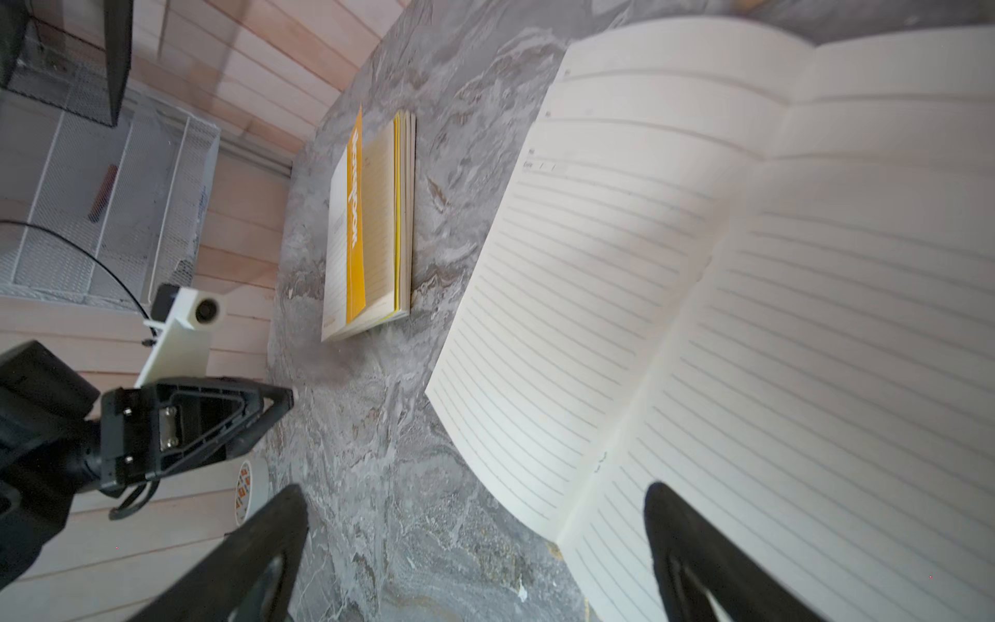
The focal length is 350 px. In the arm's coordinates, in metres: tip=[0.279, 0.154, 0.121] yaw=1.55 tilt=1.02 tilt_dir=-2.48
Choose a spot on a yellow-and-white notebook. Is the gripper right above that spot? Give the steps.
Yellow-and-white notebook: pixel (371, 226)
Where the gripper would land: (643, 462)
Gap right in the image: about -0.243 m
Gap up in the image: about 0.192 m
Image right, in the arm's axes = (cos(yaw), sin(yaw)) = (cos(1.55), sin(1.55)) = (0.021, 1.000)
Image up, in the arm's axes = (-sin(yaw), cos(yaw)) = (-1.000, 0.021)
Move = gap right * image right + gap up * image up = -0.243 * (0.021, 1.000) + 0.192 * (-1.000, 0.021) = (-0.197, -0.239) m
Goal = tip + move = (0.279, 0.154) + (-0.197, -0.239) = (0.082, -0.085) m
Distance to move = sqrt((-0.197)^2 + (-0.239)^2) = 0.310 m
Lined up (within 0.02 m)? 0.310 >= 0.02, so no
